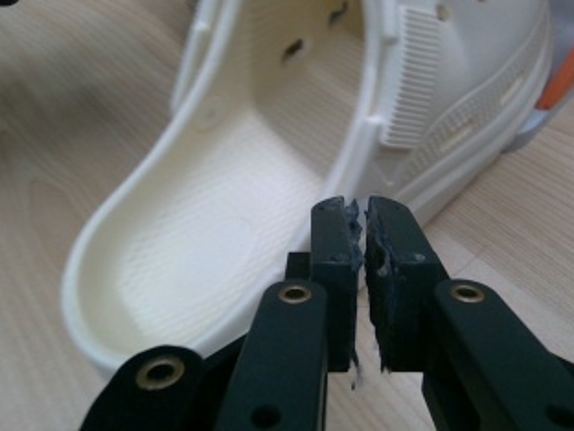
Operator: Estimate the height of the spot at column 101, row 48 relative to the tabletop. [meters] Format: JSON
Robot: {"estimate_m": 0.000}
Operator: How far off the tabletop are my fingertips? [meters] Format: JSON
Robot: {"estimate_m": 0.064}
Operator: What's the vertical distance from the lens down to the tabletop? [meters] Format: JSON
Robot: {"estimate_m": 0.164}
